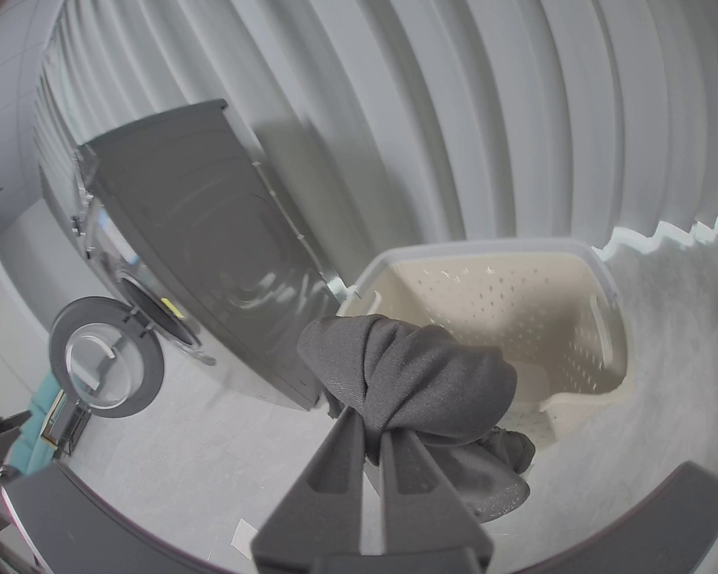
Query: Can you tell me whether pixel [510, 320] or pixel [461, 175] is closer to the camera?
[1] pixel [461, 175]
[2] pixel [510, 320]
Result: [2]
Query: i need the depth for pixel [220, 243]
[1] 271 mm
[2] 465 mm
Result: [2]
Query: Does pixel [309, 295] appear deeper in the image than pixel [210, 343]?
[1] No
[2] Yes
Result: [2]
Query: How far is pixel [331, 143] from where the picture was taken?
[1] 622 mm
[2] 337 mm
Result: [1]
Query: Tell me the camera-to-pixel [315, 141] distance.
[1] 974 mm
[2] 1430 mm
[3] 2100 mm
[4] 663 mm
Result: [4]
